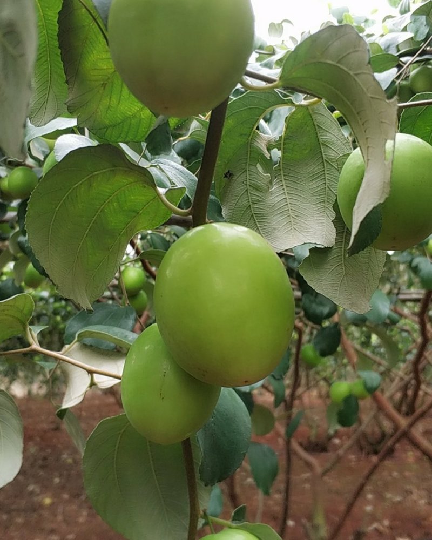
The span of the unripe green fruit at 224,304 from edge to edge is 1.7 inches.
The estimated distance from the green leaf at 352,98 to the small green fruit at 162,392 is 4.9 inches.
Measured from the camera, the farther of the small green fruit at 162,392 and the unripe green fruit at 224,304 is the small green fruit.
